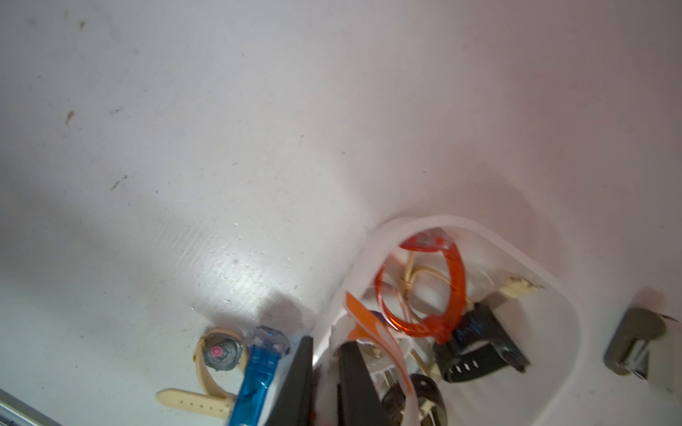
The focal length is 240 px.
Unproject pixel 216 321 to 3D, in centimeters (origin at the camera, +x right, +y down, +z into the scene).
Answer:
(-10.0, 9.0, 21.1)

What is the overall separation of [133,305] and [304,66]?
23.4cm

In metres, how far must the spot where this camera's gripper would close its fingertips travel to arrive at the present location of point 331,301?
0.12

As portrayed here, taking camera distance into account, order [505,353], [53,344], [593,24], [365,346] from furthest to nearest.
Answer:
[53,344] > [593,24] > [505,353] > [365,346]

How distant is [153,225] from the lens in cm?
19.5

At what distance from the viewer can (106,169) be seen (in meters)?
0.19

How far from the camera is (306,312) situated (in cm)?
21.3

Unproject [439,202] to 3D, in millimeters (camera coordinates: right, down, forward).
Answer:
(92, -8, 202)

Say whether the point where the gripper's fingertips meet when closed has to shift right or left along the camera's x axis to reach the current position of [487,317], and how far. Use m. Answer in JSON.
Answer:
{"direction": "right", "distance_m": 0.113}

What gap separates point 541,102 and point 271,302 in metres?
0.28

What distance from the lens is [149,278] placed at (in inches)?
7.95

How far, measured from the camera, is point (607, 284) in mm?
222

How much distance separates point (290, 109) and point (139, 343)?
23.0cm

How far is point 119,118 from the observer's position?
18.1cm

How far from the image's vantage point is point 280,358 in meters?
0.18

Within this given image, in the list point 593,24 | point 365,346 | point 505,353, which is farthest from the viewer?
point 593,24

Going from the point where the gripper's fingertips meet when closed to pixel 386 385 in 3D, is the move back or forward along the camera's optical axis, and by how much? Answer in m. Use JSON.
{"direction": "back", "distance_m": 0.025}

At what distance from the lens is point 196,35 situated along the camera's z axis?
0.574ft

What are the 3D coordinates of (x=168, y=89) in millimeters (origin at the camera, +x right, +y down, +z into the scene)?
(-122, -86, 180)

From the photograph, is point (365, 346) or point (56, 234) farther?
point (56, 234)

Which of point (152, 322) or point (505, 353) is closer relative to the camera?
point (505, 353)

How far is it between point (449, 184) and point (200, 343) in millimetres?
244

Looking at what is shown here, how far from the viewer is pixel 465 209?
204 mm

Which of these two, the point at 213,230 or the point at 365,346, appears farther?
the point at 213,230

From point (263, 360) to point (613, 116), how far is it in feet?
1.09

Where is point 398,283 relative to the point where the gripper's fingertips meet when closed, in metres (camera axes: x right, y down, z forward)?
(0.058, 0.007, 0.110)

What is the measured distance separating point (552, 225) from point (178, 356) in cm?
35.1
